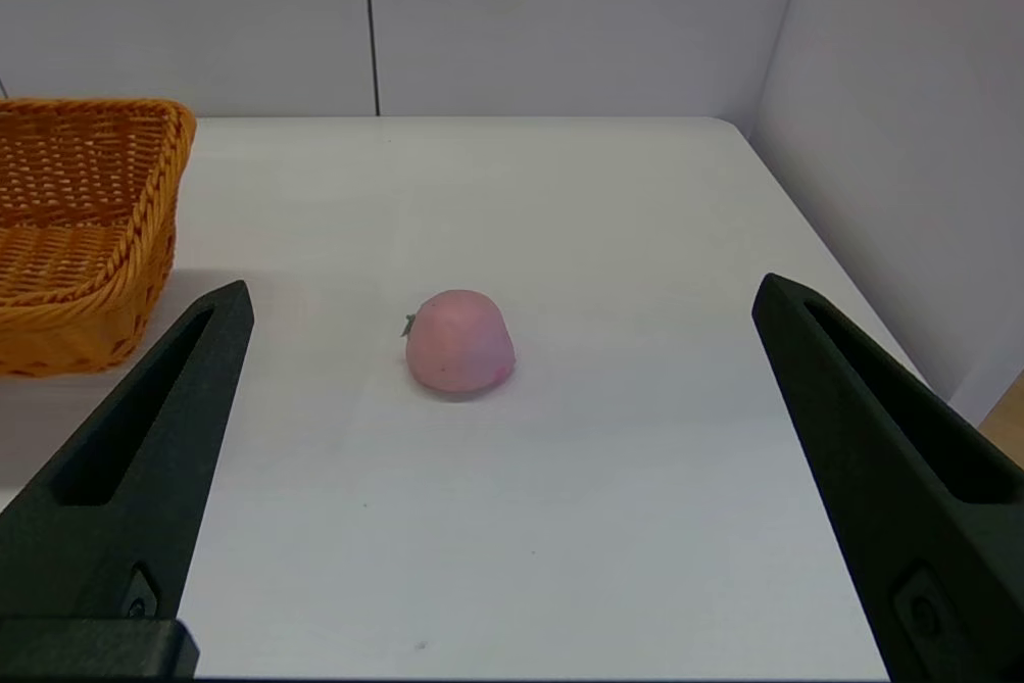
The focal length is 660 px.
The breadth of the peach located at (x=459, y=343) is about six centimetres.
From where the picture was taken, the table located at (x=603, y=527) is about thirty-one centimetres away.
